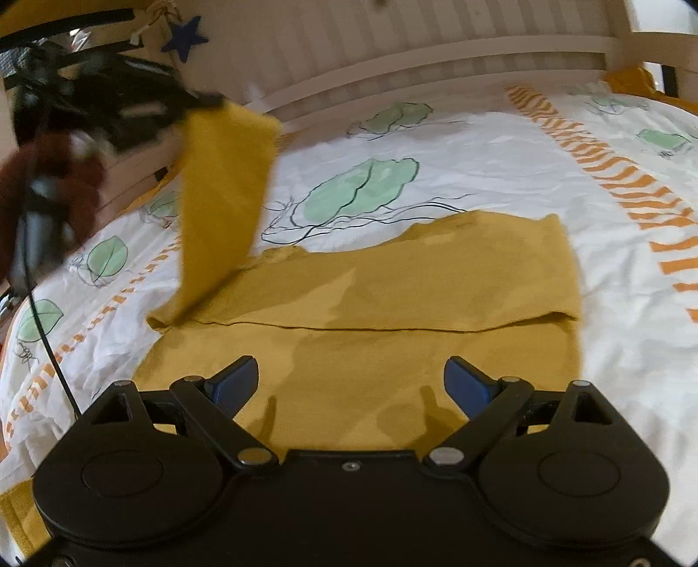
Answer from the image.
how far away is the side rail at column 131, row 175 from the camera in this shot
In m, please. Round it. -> The depth is 1.00m.
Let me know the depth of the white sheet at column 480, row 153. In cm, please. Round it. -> Estimated at 49cm.
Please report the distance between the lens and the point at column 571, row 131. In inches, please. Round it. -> The depth is 19in.
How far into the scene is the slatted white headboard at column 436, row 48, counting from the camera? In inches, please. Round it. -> Somewhere near 35in.
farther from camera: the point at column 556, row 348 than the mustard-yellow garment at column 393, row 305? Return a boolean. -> False
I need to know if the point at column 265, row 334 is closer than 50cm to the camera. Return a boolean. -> True
